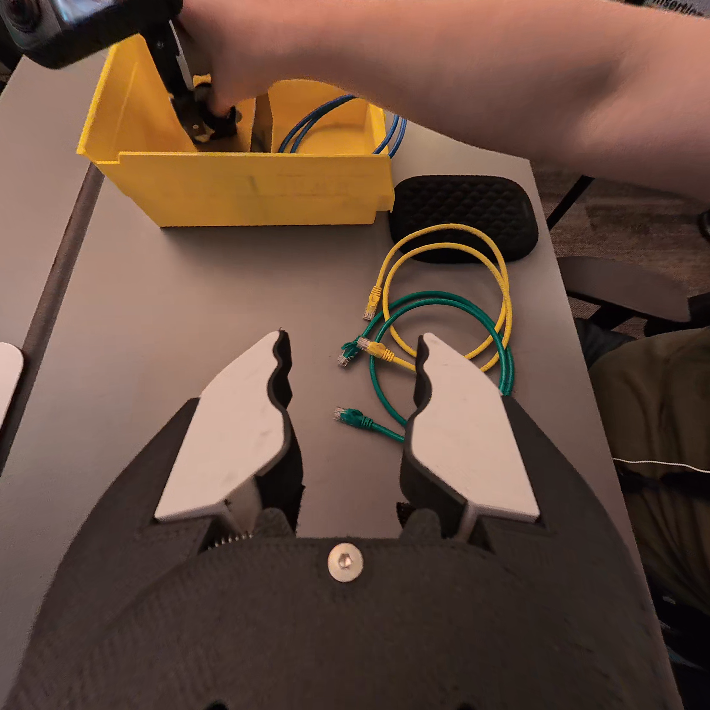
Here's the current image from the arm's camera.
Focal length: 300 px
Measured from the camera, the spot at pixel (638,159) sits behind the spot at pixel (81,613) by 18.1 centimetres.
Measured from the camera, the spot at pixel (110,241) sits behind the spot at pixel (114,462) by 7.8 centimetres.
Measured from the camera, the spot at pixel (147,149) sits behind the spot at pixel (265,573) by 30.2 centimetres.
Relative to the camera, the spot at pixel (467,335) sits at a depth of 33.6 centimetres.
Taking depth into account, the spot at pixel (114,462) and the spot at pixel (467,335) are 37.4 centimetres apart.
